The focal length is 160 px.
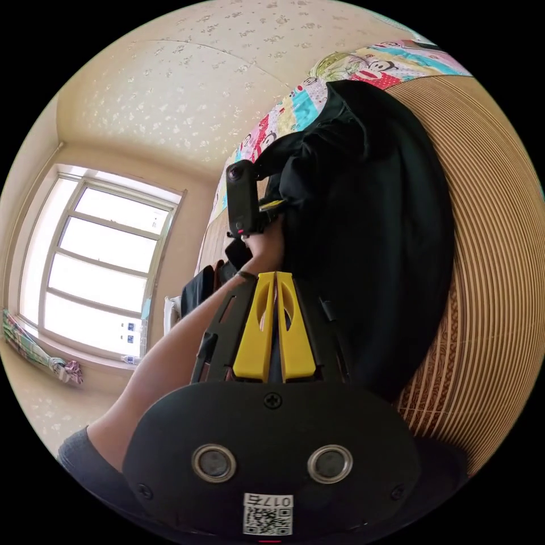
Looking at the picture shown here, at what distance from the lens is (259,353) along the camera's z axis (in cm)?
6.6

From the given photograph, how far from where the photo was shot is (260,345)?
69mm

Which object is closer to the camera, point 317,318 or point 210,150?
point 317,318

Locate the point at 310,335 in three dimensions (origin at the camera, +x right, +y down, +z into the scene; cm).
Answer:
(1.9, 2.8, 7.3)

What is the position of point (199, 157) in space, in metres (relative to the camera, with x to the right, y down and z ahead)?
(-0.761, -1.274, 1.277)

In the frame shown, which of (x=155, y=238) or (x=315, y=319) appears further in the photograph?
(x=155, y=238)

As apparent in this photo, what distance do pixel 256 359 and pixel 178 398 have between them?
36 millimetres

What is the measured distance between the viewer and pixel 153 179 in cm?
126.4

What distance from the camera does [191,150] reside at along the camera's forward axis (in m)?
1.181

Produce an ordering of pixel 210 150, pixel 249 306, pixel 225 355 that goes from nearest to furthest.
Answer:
pixel 225 355
pixel 249 306
pixel 210 150

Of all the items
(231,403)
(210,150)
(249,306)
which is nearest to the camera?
(231,403)

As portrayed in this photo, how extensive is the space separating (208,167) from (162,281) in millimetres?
1308

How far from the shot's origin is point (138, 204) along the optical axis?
4.518 feet

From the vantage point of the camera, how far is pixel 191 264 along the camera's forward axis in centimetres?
148.8

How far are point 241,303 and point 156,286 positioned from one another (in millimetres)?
1599

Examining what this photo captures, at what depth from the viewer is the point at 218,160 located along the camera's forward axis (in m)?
1.330

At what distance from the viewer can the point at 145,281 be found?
1.378 metres

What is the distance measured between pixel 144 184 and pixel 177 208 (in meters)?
0.535

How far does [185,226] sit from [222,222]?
0.948 meters

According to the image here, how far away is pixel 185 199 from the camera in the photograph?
58.70 inches

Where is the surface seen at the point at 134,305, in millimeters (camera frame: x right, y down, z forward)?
(-1440, 277, 1273)

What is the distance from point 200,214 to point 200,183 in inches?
16.47

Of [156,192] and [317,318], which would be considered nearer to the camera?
[317,318]
